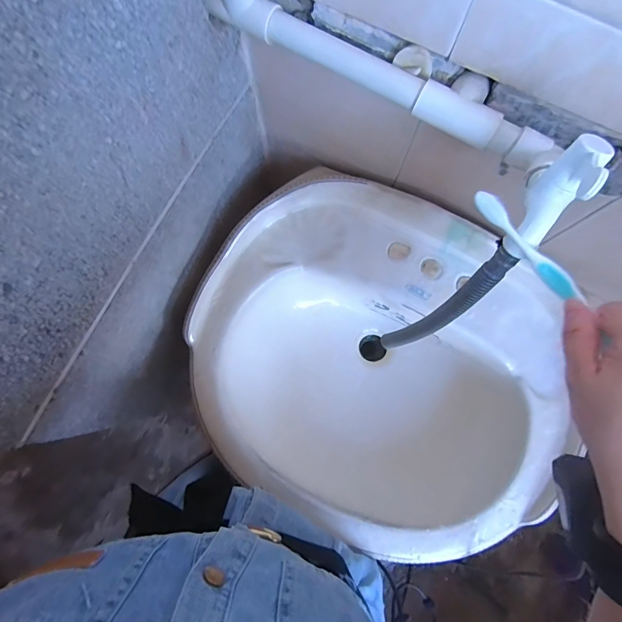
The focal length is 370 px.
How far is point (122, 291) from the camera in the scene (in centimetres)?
41.6

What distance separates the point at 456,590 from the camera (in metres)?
1.149

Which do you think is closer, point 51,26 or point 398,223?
point 51,26

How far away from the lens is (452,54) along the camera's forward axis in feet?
1.016

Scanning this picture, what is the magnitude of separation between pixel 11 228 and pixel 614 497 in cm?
42.6

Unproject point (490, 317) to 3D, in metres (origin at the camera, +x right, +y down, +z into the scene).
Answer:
(0.248, 0.009, 0.514)

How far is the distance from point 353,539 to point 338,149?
522mm

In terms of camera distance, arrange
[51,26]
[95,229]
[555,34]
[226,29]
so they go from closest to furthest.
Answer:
[51,26]
[555,34]
[95,229]
[226,29]

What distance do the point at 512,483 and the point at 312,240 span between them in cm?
42.2

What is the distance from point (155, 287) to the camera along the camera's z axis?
0.479 metres

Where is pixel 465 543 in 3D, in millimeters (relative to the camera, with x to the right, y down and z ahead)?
(200, 302, 483)

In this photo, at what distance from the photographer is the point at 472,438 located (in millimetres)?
544

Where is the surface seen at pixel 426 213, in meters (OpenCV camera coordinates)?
(0.152, -0.128, 0.488)

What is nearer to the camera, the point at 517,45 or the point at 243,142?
the point at 517,45

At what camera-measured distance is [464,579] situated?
1.163m

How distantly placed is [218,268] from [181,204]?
104 mm

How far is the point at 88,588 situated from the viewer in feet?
0.711

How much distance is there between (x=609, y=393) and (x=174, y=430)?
1249 mm

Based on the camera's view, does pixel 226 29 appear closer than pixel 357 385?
Yes

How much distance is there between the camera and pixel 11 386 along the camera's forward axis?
1.076 ft

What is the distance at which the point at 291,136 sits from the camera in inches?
20.99

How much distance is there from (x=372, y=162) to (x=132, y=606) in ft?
1.640

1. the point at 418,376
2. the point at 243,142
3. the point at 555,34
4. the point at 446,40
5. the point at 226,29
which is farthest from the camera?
the point at 418,376
